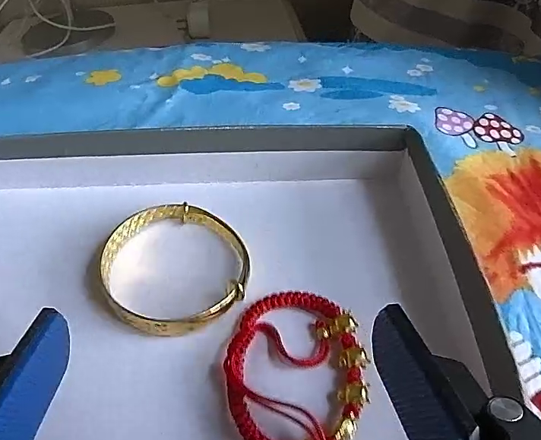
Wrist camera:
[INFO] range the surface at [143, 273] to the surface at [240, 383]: 6 cm
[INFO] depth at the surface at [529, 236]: 21 cm
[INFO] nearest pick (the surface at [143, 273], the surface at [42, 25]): the surface at [143, 273]
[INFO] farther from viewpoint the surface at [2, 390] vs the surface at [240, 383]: the surface at [240, 383]
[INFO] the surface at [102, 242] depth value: 19 cm
